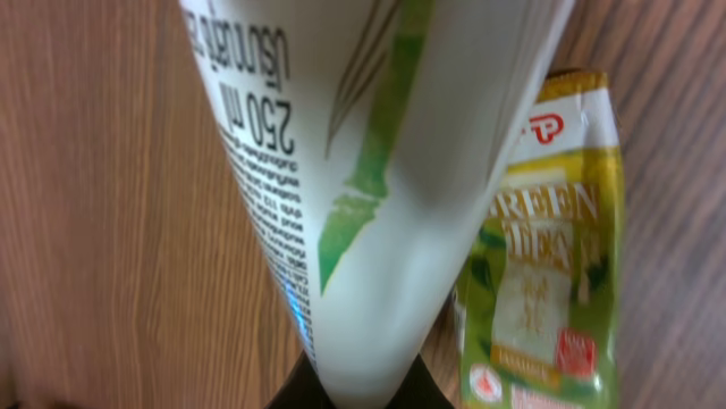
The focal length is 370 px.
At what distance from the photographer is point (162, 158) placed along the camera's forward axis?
0.222 metres

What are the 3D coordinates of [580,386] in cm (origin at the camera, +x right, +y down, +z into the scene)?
(7.8, 6.5, 13.0)

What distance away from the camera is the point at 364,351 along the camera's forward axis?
70 mm

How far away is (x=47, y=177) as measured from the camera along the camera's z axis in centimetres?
25.7

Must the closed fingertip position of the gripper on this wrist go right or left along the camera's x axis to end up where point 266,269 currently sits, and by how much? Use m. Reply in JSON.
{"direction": "left", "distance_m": 0.056}

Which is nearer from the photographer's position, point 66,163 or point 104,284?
point 66,163

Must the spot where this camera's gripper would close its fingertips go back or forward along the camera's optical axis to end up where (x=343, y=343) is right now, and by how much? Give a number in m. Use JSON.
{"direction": "back", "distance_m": 0.025}

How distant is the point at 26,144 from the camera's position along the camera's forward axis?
0.836 ft

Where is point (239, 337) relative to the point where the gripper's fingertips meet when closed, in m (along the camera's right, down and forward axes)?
(-0.078, 0.054, 0.146)

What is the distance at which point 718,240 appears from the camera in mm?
147

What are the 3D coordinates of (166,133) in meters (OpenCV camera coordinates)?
(-0.114, -0.041, 0.216)

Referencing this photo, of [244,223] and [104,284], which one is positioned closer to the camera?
[244,223]

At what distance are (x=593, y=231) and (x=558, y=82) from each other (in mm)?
48

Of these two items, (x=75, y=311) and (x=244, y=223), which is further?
(x=75, y=311)

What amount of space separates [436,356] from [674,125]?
0.495 ft

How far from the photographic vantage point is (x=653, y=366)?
167 millimetres

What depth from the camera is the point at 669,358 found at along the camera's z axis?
0.537ft

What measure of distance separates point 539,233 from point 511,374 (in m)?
0.058

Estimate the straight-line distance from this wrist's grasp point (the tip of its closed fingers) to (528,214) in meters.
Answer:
0.075

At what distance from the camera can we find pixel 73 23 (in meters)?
0.216

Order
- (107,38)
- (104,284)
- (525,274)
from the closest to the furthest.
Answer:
(525,274) < (107,38) < (104,284)

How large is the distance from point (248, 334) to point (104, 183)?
13.8 cm

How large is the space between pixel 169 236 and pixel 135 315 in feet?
0.259

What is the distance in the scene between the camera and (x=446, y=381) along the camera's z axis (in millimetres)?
202

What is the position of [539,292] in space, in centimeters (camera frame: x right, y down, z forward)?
(6.6, 3.3, 13.4)

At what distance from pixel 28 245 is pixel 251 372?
204 mm

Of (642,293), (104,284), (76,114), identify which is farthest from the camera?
(104,284)
